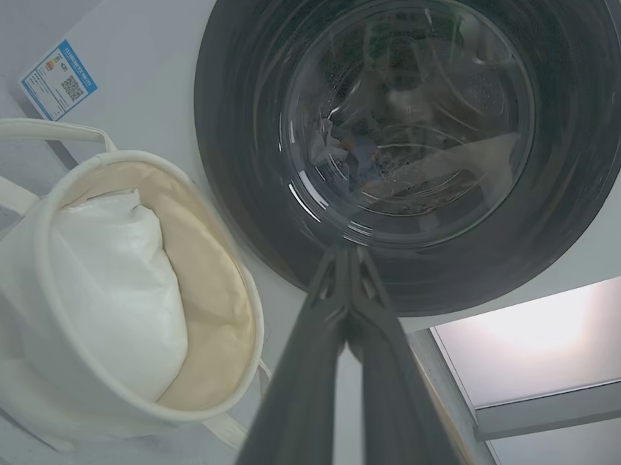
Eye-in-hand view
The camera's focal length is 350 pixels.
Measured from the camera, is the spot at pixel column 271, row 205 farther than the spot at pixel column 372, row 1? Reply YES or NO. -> YES.
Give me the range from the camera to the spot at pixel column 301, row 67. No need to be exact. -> 0.41 metres.
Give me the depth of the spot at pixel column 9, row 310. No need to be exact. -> 0.29 metres.
